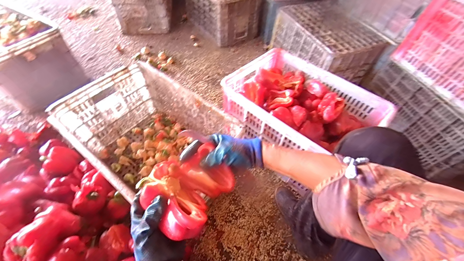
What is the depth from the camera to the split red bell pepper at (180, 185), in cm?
36.0
